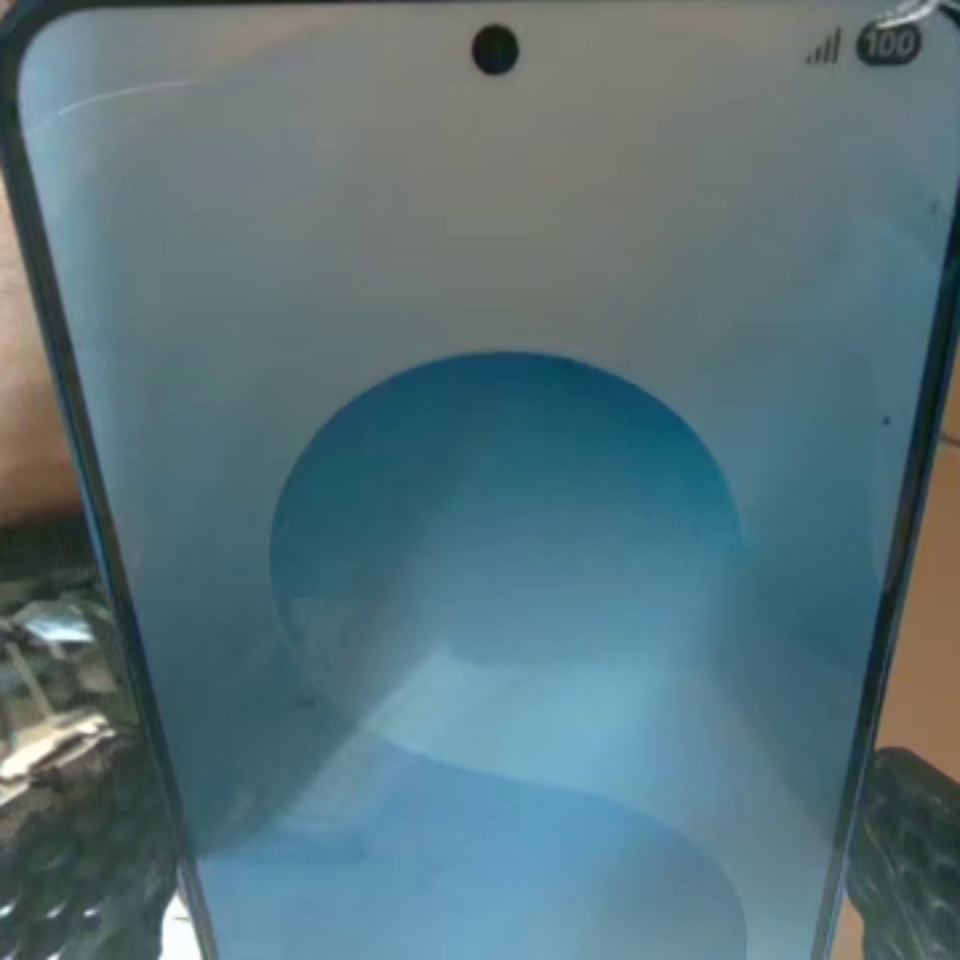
Gripper-to-phone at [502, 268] alignment offset, please. In cm, please.
That's 0.1 centimetres to the left and 5.7 centimetres up.
